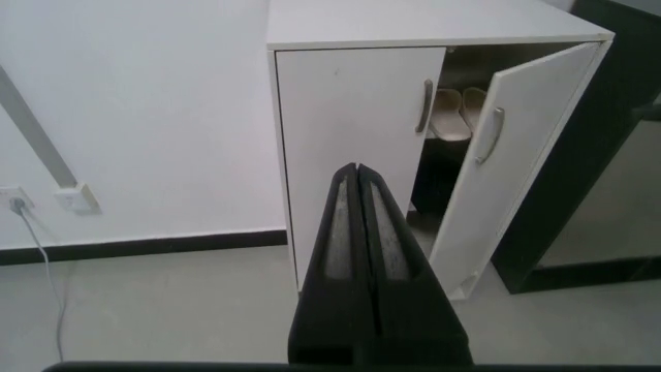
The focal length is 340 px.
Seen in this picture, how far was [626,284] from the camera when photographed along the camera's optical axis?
102.4 cm

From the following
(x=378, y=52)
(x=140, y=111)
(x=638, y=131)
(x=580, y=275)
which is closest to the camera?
(x=378, y=52)

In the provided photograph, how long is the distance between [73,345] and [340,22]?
3.291 ft

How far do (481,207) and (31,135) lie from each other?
0.95 meters

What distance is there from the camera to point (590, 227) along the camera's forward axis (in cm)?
80.1

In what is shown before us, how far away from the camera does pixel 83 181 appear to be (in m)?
0.85

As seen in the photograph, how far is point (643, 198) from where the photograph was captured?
0.77 metres

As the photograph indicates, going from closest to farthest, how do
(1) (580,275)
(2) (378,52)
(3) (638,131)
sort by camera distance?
1. (2) (378,52)
2. (3) (638,131)
3. (1) (580,275)

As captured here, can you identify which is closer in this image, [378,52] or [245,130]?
[378,52]

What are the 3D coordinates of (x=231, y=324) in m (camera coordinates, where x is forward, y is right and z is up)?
(0.906, -0.261, -0.361)

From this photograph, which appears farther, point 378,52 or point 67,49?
point 67,49

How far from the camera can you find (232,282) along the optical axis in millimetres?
989

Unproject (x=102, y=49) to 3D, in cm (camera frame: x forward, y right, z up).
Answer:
(65.2, -43.9, 27.4)

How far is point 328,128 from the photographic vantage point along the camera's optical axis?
0.51 meters

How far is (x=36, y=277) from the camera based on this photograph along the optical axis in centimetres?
98.6

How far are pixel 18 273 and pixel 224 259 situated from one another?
600mm

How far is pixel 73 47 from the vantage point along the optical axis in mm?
644

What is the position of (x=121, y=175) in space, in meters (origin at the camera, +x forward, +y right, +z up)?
(0.848, -0.523, 0.038)

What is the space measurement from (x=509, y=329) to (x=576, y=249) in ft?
0.91

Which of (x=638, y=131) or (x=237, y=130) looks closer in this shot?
(x=638, y=131)

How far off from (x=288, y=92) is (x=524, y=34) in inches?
13.24

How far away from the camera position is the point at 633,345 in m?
0.91

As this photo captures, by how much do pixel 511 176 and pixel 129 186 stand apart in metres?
0.89
